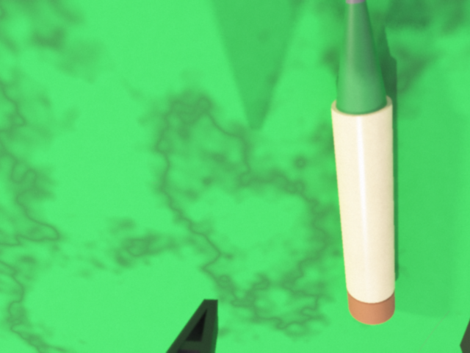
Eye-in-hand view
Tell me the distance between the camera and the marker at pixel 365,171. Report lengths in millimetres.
137
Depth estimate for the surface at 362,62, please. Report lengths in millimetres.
124
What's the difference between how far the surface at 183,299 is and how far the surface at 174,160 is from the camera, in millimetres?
34
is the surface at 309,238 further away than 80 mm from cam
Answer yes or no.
yes
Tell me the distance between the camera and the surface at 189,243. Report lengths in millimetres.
179
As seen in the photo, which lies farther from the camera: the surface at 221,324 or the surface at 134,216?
surface at 221,324
